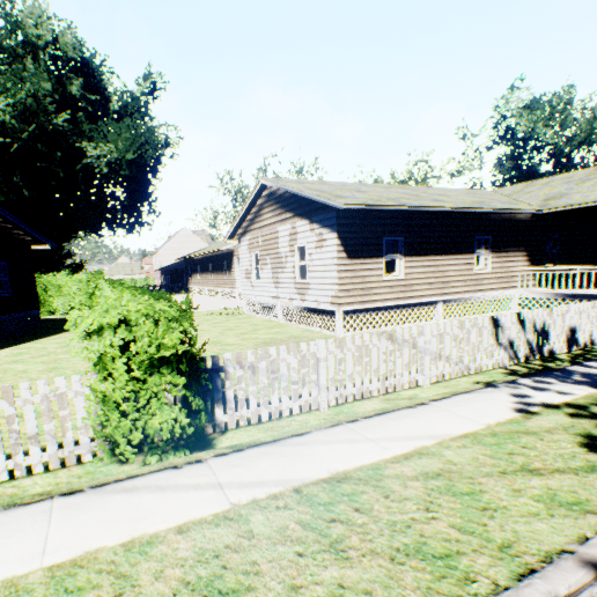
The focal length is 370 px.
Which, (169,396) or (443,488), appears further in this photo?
(169,396)

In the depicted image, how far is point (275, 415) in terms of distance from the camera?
20.1 ft

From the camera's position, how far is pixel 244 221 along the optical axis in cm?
2106

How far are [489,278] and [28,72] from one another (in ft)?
142

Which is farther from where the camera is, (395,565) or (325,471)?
(325,471)

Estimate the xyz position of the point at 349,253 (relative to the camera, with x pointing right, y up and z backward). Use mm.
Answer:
(1799, 1550, -13747)

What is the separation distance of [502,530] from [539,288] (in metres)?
16.9

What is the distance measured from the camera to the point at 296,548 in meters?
3.13

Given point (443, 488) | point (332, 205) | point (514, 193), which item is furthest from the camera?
point (514, 193)

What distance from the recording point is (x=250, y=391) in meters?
5.88

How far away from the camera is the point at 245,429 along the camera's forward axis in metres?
5.85

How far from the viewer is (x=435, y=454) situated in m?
4.79

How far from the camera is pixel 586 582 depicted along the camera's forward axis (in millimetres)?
2948

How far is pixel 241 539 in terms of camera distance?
323 cm

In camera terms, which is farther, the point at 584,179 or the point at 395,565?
the point at 584,179

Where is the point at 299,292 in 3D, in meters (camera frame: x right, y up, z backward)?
(-0.04, 0.21, -16.11)

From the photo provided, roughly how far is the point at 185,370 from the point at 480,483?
12.4 feet

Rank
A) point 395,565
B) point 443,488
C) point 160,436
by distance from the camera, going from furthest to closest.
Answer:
point 160,436 > point 443,488 > point 395,565

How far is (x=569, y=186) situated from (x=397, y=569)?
813 inches

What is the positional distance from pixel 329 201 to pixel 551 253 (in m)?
21.1

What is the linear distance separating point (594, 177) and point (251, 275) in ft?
54.8

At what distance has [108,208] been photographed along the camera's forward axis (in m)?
38.8

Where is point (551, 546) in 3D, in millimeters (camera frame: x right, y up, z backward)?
(2147, -2132, -3191)
